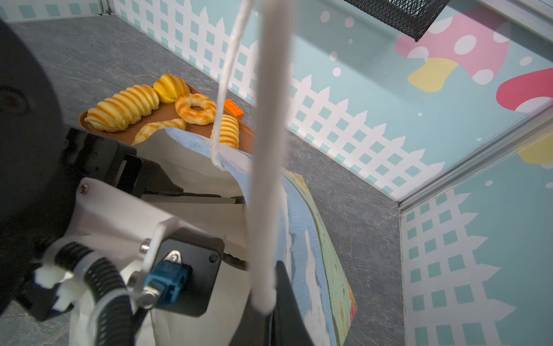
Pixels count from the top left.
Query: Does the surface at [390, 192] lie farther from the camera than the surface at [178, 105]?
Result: Yep.
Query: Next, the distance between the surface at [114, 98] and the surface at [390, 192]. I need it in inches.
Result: 30.8 in.
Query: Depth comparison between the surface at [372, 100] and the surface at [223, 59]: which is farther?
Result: The surface at [223, 59].
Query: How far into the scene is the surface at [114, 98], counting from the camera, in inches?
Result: 15.6 in.
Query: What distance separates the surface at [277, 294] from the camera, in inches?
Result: 2.8 in.
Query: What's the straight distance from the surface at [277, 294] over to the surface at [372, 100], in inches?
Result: 21.7 in.
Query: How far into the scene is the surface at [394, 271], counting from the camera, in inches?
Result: 17.5 in.
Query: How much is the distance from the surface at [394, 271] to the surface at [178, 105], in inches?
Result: 24.8 in.
